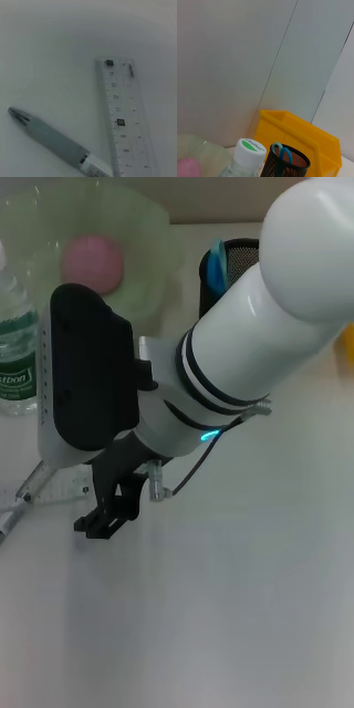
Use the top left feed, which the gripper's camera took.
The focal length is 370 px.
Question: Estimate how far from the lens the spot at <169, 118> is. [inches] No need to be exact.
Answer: approximately 10 in

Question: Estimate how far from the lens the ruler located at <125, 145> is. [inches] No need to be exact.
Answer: approximately 9 in

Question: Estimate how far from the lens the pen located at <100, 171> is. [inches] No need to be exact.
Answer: approximately 8 in

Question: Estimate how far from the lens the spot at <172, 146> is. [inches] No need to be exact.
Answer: approximately 10 in

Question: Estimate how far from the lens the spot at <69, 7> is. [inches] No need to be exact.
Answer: approximately 11 in

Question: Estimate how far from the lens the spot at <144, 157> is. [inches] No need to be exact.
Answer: approximately 9 in

